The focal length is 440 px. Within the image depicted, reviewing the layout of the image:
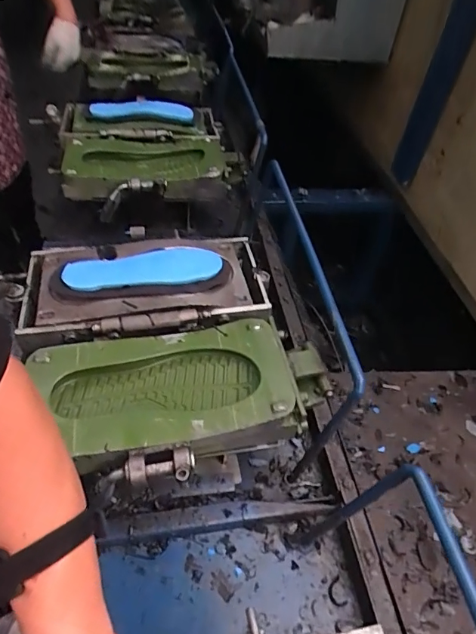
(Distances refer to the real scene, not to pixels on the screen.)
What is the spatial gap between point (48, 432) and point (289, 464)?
0.447 metres

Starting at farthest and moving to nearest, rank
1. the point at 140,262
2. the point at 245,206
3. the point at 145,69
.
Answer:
the point at 145,69 → the point at 245,206 → the point at 140,262

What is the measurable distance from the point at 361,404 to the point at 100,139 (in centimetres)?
82.5

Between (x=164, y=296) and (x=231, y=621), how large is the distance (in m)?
0.437

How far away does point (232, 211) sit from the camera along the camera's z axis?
3.668ft

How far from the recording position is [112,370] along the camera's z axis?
0.622 meters

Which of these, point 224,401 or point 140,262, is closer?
point 224,401

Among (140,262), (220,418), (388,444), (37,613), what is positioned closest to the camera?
(37,613)

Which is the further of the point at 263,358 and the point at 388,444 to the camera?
the point at 388,444

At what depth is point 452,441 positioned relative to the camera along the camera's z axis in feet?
2.955

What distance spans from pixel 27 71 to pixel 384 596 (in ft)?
5.741

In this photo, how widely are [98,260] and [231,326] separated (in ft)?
0.789

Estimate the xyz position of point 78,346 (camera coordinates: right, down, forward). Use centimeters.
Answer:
(-21.8, 4.0, 60.9)

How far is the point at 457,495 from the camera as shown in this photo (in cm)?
81.3

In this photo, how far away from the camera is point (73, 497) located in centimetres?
34.0

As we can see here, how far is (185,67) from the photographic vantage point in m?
1.197

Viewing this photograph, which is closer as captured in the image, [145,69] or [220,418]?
[220,418]

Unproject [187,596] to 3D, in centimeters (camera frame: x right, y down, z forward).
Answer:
(-6.4, 35.4, 56.1)

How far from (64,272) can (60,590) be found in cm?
46.4

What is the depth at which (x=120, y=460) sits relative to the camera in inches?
20.25

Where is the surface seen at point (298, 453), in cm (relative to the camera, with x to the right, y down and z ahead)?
(9.7, 21.8, 70.8)

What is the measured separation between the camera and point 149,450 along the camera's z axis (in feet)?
1.696

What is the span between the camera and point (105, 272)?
2.247 ft
